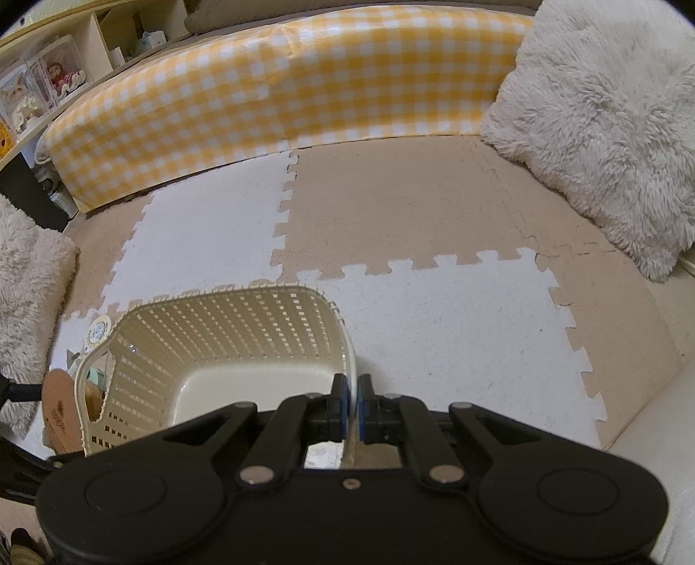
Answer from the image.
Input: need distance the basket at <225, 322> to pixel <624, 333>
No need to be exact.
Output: Roughly 14 inches
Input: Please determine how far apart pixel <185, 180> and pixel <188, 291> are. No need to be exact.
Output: Roughly 12 inches
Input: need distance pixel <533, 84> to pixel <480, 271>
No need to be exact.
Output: Roughly 11 inches
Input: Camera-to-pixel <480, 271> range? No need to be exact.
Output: Roughly 12 inches
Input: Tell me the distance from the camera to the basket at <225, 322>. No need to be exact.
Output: Roughly 8 inches
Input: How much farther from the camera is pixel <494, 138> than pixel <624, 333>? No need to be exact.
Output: Roughly 7 inches
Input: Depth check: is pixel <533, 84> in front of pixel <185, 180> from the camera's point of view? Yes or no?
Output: Yes
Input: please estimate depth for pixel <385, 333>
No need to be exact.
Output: Roughly 11 inches
